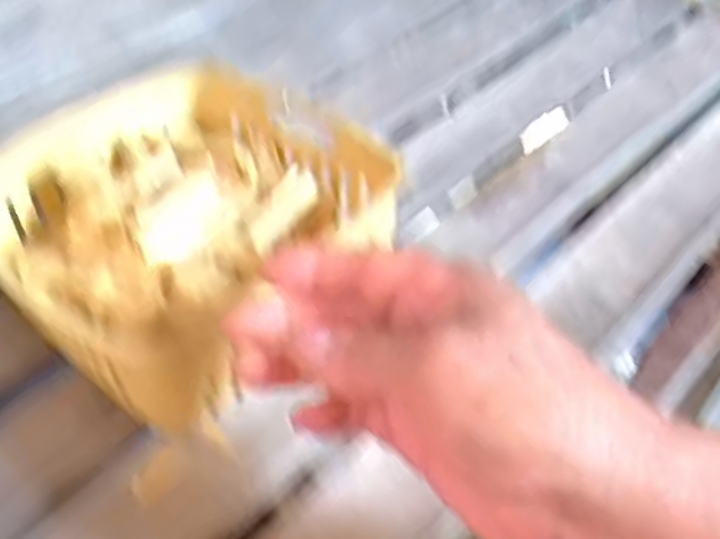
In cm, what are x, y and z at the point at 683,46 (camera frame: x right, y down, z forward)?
(25.4, -17.5, 66.5)

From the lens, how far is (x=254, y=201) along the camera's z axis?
0.44 m

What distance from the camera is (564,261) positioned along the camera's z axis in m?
0.49

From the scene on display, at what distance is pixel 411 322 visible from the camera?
283 mm

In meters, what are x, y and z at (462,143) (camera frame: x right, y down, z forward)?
(0.071, -0.087, 0.580)

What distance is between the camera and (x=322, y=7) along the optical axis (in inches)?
28.20

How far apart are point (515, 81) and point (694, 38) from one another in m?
0.16

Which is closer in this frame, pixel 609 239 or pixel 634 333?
pixel 634 333

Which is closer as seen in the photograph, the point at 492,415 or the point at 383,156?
the point at 492,415

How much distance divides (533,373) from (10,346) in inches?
12.12

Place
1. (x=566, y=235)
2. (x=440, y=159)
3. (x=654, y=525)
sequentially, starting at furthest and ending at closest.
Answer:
1. (x=440, y=159)
2. (x=566, y=235)
3. (x=654, y=525)

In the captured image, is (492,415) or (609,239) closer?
(492,415)

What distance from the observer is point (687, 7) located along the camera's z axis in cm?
71.1

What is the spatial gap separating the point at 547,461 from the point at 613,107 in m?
0.42

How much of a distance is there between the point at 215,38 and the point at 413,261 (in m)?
0.46

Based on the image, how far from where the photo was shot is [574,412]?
0.788ft

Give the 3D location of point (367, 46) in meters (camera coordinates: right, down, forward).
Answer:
(0.006, -0.177, 0.668)

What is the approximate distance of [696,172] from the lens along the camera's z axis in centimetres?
54.3

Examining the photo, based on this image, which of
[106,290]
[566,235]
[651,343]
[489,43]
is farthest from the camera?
[489,43]

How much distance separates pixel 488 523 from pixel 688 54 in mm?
510

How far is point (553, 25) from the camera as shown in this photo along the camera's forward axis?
2.230 feet

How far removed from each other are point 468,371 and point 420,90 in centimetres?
41.4

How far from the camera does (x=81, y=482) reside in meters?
0.39
